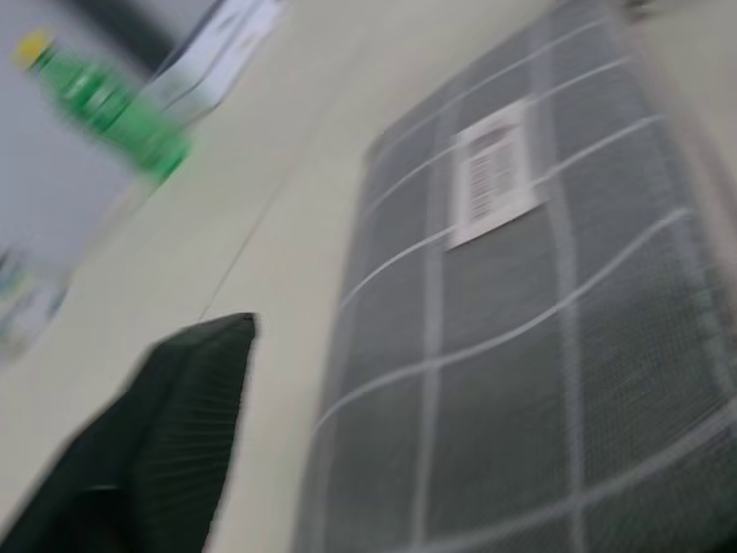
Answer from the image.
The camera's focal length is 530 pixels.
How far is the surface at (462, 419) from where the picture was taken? Close to 0.110 m.
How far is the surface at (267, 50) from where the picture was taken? Close to 0.541 m.
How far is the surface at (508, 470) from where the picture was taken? Close to 0.094 m.
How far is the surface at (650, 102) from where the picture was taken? Close to 0.134 m.
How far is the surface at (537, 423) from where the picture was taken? Close to 0.095 m.
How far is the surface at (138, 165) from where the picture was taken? Close to 0.494 m.
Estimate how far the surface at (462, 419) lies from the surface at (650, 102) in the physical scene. Somewhere around 0.094 m.
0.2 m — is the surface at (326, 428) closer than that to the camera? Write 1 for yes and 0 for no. 1
